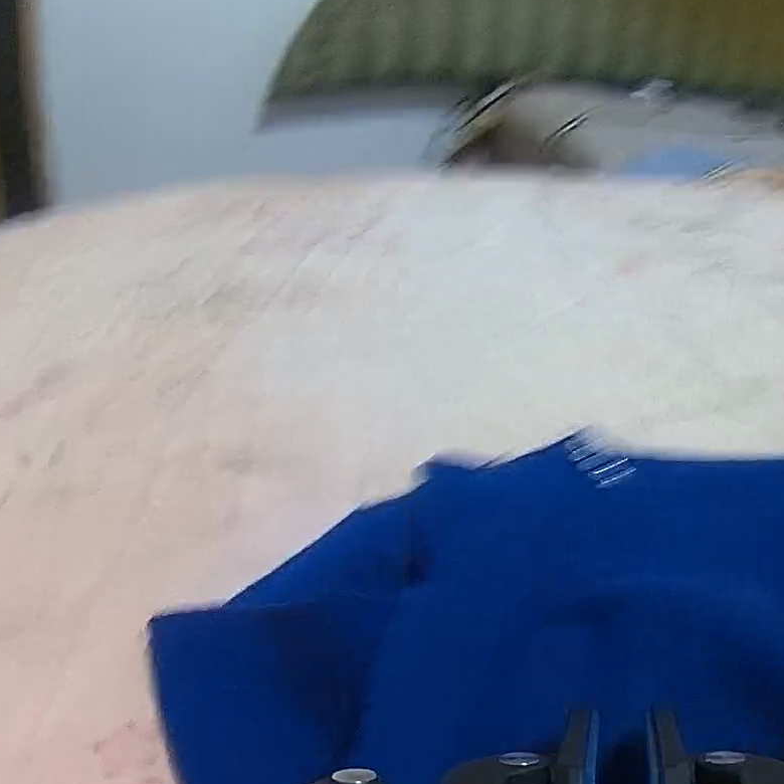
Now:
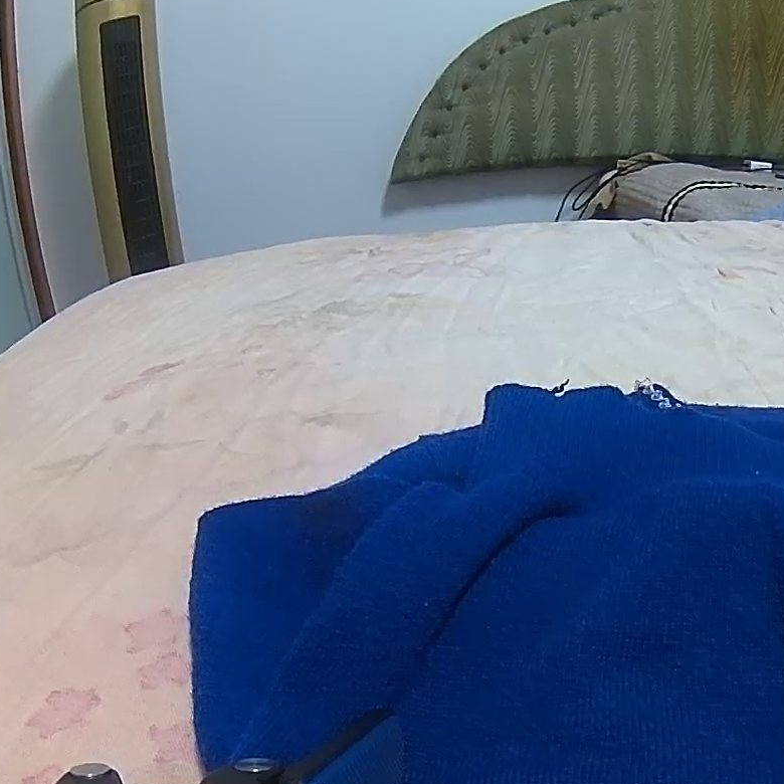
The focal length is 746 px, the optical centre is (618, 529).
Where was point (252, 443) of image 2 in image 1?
[171, 495]
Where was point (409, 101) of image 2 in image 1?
[293, 11]
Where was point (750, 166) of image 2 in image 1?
[640, 94]
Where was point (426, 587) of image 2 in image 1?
[428, 760]
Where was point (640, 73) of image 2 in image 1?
out of view
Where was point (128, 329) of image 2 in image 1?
[8, 310]
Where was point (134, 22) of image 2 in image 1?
out of view
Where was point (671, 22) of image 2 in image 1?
out of view
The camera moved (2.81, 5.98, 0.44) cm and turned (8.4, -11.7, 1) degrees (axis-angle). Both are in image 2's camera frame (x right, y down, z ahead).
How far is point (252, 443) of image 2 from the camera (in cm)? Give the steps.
Same point in image 1: (171, 495)
Lens distortion: too large to triangulate
Depth by eye ≈ 26.0 cm
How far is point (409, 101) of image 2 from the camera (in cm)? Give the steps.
Same point in image 1: (293, 11)
Lens distortion: too large to triangulate
Depth by eye ≈ 113.3 cm
